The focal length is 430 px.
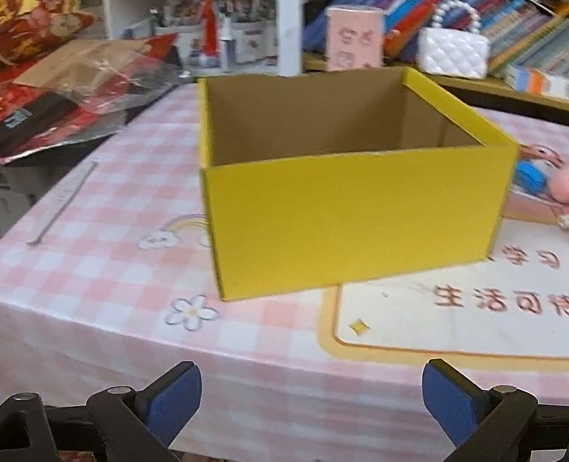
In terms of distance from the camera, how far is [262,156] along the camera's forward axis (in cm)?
49.2

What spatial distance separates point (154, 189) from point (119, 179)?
61 millimetres

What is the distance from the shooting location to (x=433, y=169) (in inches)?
11.48

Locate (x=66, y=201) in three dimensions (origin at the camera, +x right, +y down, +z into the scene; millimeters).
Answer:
(-253, -37, 460)

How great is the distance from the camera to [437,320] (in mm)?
311

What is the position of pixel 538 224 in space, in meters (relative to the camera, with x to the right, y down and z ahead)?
(0.272, -0.011, 0.411)

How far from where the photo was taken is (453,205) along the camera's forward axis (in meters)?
0.316

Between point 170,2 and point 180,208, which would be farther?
point 170,2

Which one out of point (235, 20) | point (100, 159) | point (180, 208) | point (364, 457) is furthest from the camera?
point (235, 20)

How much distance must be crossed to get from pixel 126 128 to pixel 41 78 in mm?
286

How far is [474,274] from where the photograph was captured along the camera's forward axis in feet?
1.152

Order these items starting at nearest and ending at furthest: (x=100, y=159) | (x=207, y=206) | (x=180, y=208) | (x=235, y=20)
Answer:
(x=207, y=206), (x=180, y=208), (x=100, y=159), (x=235, y=20)

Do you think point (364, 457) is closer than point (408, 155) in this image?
No

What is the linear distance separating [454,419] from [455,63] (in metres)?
0.725

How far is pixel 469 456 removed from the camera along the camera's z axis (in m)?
0.065

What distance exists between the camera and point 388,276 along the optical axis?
349 mm

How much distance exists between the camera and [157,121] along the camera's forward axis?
0.637 m

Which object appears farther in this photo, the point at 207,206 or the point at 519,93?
the point at 519,93

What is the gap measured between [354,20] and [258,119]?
251 mm

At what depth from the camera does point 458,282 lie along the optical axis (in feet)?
1.125

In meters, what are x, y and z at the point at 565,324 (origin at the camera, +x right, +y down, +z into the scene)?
(0.231, 0.074, 0.298)

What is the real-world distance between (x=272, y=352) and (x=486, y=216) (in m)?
0.203

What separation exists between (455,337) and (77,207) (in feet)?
1.337
